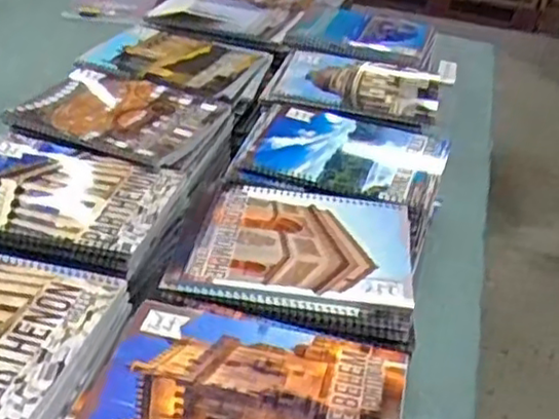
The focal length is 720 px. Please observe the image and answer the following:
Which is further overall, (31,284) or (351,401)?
(31,284)

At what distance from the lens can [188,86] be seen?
34.71 inches

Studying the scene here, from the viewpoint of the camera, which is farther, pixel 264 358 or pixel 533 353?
pixel 533 353

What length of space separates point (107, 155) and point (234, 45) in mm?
348

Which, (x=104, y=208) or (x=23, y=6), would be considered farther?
(x=23, y=6)

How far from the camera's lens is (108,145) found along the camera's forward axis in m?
0.74

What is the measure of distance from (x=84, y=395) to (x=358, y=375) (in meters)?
0.18

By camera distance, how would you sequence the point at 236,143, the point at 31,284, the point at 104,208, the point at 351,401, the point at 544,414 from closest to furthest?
the point at 351,401
the point at 31,284
the point at 104,208
the point at 236,143
the point at 544,414

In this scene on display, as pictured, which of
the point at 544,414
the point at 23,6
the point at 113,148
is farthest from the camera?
the point at 544,414

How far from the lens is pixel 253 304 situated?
0.56 metres

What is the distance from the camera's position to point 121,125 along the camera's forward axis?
2.601ft

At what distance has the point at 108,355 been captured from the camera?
1.669ft

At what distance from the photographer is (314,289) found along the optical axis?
1.914 ft

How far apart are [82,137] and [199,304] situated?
11.24 inches

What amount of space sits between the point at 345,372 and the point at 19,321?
23.0 centimetres

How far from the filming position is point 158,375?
0.49 m

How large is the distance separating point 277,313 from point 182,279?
0.08 meters

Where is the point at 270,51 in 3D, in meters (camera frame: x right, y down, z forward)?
(-0.013, -0.227, 1.040)

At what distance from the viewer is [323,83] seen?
2.993ft

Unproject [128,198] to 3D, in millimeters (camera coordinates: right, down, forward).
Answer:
(-140, -10, 677)

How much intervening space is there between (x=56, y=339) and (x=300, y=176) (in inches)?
12.37

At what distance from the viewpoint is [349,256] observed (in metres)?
0.62

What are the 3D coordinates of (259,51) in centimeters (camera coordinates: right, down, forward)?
(-2.8, -22.0, 100.9)
